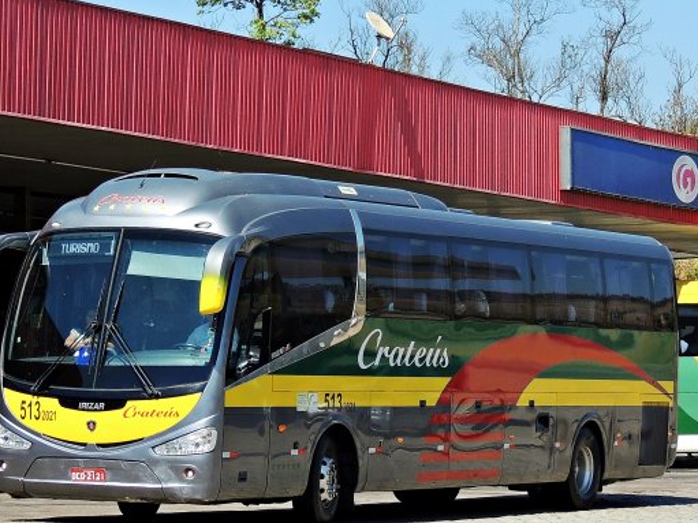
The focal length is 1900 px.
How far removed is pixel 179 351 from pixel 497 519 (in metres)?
5.04

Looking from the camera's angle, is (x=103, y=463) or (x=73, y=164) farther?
(x=73, y=164)

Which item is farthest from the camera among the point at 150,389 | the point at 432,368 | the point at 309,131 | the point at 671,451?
the point at 309,131

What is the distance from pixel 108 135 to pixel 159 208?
8.84 meters

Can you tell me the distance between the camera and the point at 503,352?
2134cm

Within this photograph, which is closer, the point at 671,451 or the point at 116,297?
the point at 116,297

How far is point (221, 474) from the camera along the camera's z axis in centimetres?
1674

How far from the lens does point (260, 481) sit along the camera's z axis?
56.6ft

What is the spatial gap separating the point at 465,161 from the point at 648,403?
960cm

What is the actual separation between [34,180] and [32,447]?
54.9ft

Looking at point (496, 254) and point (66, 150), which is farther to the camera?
point (66, 150)

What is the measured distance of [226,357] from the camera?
16.9m

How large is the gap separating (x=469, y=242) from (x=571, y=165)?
1596cm

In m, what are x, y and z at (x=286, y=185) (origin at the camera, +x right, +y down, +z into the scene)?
(-0.62, -0.76, 18.73)

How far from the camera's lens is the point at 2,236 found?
18028 millimetres

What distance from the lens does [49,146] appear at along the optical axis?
91.5 ft

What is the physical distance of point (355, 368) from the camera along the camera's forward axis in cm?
1878

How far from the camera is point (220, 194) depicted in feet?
58.1

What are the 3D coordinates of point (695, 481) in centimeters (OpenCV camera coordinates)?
(550, 349, 3012)

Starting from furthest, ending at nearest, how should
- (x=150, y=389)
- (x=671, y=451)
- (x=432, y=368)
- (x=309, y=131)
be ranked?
(x=309, y=131)
(x=671, y=451)
(x=432, y=368)
(x=150, y=389)

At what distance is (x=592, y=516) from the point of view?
21.3 m

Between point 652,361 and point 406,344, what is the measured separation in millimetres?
5827

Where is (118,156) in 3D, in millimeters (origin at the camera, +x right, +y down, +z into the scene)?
(-3520, -1604, 28908)
